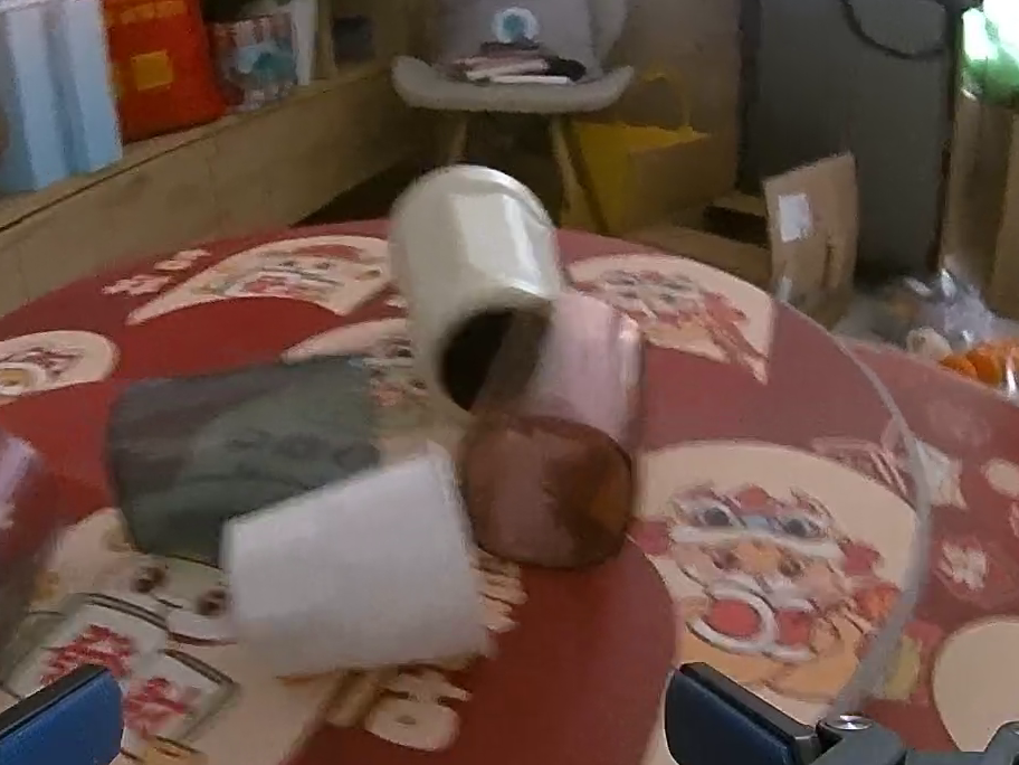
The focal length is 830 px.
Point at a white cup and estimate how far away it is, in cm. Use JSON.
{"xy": [361, 574], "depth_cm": 21.7}
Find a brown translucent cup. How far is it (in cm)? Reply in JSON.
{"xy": [556, 453], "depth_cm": 25.4}
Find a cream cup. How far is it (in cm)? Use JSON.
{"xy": [478, 280], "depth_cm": 33.3}
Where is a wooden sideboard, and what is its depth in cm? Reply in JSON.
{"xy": [9, 249], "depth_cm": 86.3}
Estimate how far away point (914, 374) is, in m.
0.50
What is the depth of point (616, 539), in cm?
26.5
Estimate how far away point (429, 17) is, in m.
1.62
